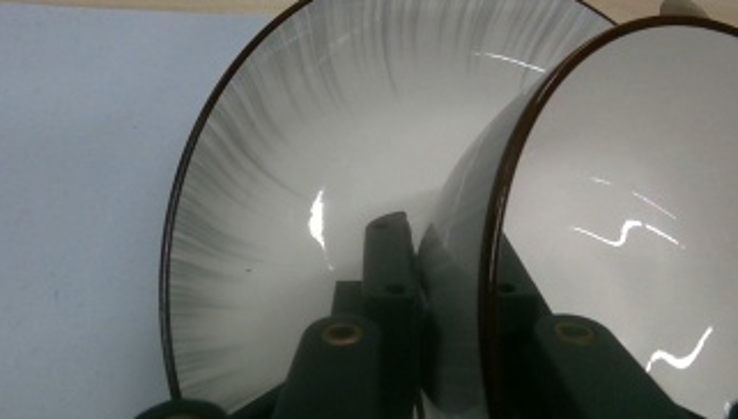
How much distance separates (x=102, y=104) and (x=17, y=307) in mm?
52

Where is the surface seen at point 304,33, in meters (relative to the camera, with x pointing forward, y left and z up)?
(0.122, 0.015, 0.042)

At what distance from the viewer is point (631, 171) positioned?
0.116 metres

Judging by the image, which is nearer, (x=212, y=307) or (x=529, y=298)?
(x=529, y=298)

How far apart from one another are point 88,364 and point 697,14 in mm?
330

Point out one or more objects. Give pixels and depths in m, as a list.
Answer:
- plate (274, 210): 0.123 m

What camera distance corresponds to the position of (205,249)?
0.341ft

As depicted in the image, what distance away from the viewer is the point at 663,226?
120 millimetres

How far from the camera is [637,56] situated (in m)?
0.092

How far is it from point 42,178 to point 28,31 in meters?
0.040

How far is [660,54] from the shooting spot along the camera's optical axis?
91mm

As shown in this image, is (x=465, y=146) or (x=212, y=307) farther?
(x=465, y=146)

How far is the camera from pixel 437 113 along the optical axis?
15.2cm

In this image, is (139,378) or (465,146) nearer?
(139,378)

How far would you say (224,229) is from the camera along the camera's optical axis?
110 millimetres

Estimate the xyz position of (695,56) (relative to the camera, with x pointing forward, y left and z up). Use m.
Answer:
(0.091, -0.061, 0.028)

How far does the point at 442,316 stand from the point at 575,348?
0.071 feet

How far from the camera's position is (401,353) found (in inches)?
2.98
